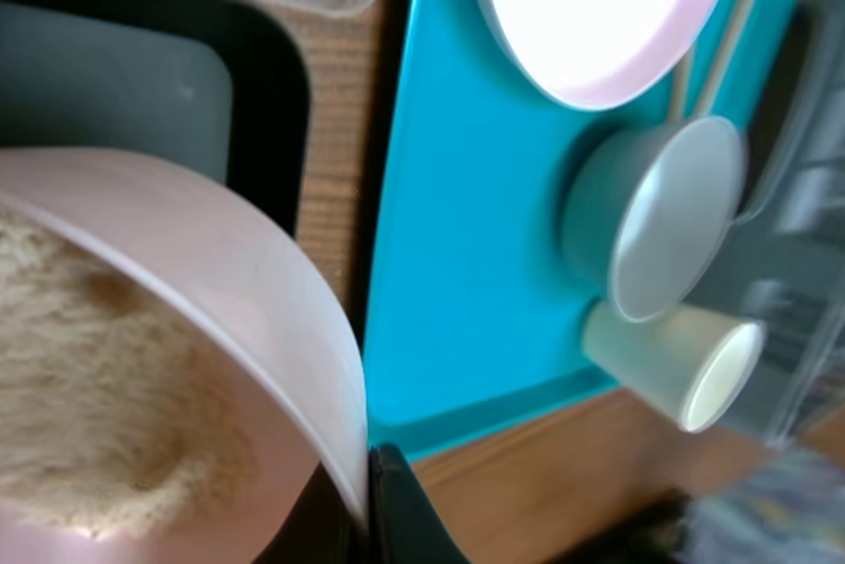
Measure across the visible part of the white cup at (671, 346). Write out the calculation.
True span ≈ 6.8 cm
Edge pixels: (657, 410), (680, 306)
Apparent span = √((680 − 657)² + (410 − 306)²) = 107 px
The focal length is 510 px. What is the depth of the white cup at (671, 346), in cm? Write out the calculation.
Depth = focal length × true span / apparent span = 510 × 6.8 / 107 = 32.4 cm
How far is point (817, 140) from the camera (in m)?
0.35
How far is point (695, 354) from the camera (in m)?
0.30
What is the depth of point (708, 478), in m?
0.70
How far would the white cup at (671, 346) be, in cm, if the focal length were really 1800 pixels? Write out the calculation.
Depth = focal length × true span / apparent span = 1800 × 6.8 / 107 = 114.4 cm
